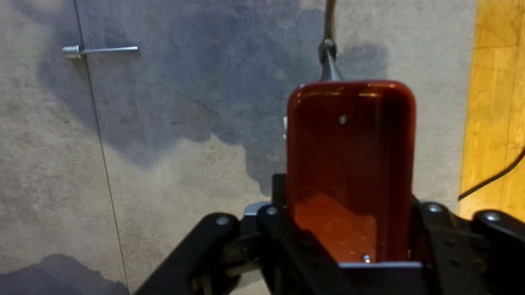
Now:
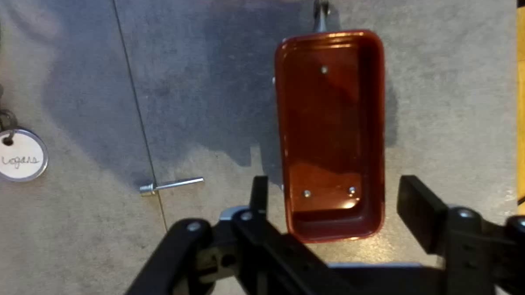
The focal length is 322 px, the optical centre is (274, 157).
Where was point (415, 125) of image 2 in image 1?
[372, 12]
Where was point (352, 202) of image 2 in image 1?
moved
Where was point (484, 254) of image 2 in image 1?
on the gripper
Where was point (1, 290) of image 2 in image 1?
out of view
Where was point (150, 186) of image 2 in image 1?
[76, 47]
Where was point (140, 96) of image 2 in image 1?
out of view
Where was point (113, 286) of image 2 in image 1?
[31, 165]
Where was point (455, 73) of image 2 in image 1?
out of view
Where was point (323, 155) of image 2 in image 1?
moved
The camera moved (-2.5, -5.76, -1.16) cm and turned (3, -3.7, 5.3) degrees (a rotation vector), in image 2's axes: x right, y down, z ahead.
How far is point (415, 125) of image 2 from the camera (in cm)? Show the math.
Same point in image 1: (372, 12)
Lens distortion: small
With the camera's turn undone = (372, 12) rotated by (-3, 3.7, -5.3) degrees = (379, 20)
Disparity in y = 20 − 125 = -105 px
Pixels from centre = 20 − 157 = -137 px
Depth = (focal length × move down − pixels from centre × move ahead) ÷ disparity = (322 × (-5.76) − (-137) × (-1.16)) ÷ (-105) = (-1854.72 − 158.92) ÷ (-105) = -2013.64 ÷ (-105) = 19.2 cm
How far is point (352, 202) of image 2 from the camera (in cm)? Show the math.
Same point in image 1: it moved, so can't triangulate
Depth ≈ 17.0 cm
